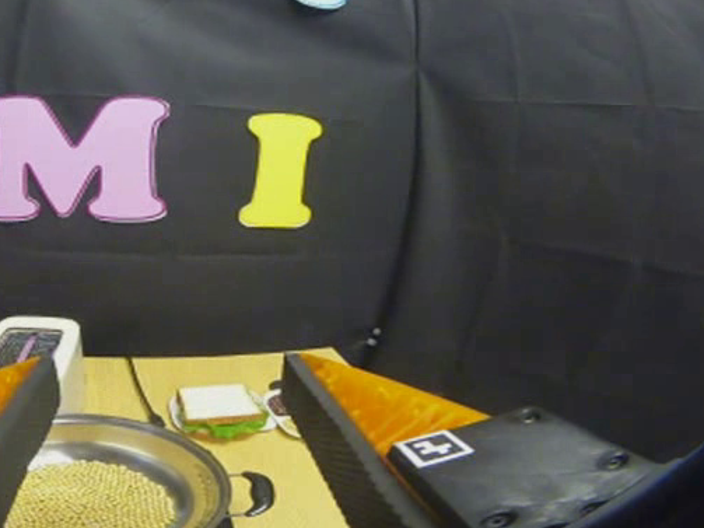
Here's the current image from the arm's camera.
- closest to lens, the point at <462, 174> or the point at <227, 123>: The point at <227, 123>
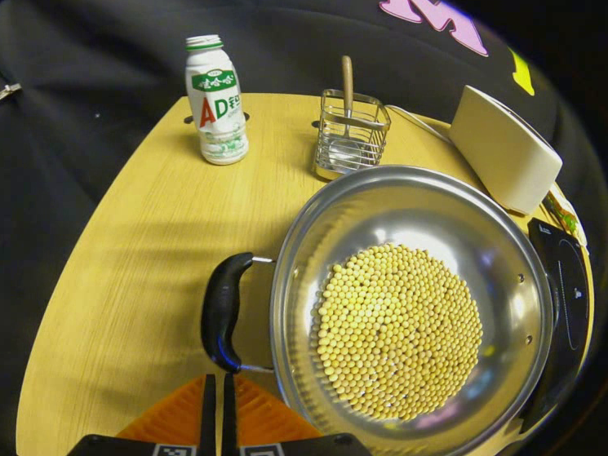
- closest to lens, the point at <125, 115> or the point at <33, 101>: The point at <33, 101>
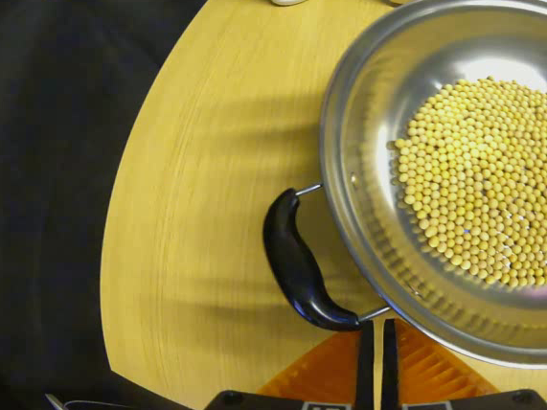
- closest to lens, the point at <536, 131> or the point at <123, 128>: The point at <536, 131>
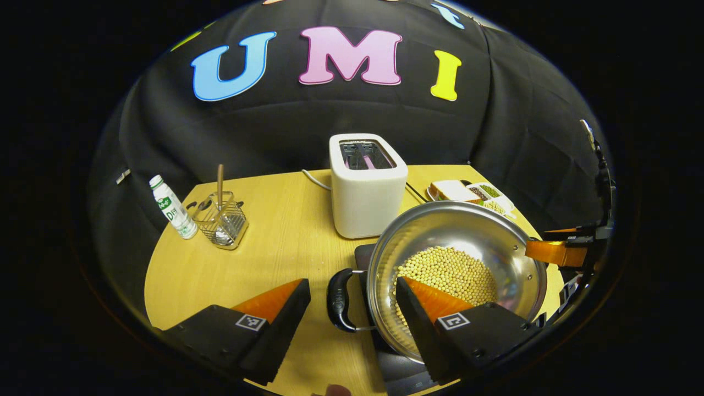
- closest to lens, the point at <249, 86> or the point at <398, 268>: The point at <398, 268>
